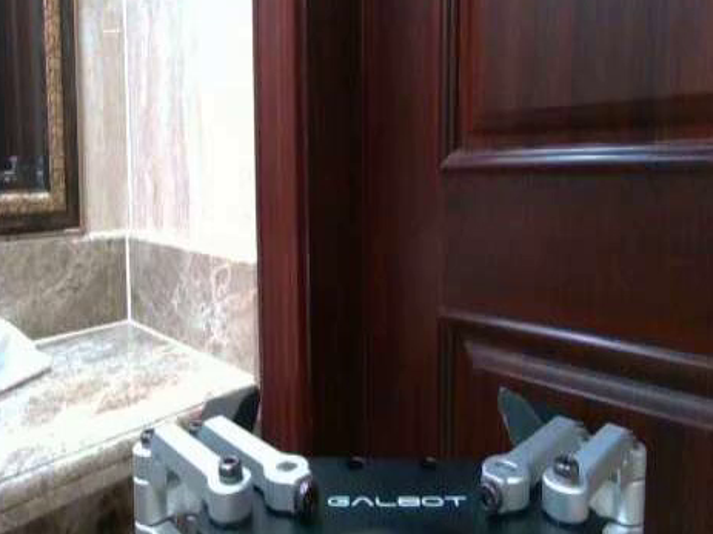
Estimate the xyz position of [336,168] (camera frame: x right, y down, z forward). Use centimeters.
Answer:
(-2.4, -9.2, 61.7)

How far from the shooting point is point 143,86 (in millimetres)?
830

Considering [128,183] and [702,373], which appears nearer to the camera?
[702,373]

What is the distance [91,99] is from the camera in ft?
2.733

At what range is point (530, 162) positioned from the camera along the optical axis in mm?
511

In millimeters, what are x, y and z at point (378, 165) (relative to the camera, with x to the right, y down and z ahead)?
(28, -98, 636)

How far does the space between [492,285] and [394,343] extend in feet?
0.479

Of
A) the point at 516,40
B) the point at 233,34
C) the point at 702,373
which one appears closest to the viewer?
the point at 702,373

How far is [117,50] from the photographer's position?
86.0cm

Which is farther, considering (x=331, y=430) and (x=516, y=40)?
(x=331, y=430)

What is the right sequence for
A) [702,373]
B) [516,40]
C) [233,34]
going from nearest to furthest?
[702,373] → [516,40] → [233,34]

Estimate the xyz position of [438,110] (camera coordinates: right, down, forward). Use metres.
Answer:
(0.095, -0.137, 0.574)

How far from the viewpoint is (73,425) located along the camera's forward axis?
542 millimetres

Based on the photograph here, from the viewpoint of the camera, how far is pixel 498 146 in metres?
0.535

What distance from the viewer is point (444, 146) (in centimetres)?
57.4

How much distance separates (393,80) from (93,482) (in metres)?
0.463

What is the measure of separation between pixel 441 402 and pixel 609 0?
36.5cm

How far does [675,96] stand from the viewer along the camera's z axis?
425mm

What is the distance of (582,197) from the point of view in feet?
1.581

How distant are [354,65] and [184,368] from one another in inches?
14.85

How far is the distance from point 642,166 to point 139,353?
66.9 cm

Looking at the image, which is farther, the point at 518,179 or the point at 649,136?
the point at 518,179

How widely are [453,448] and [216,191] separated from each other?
1.336ft
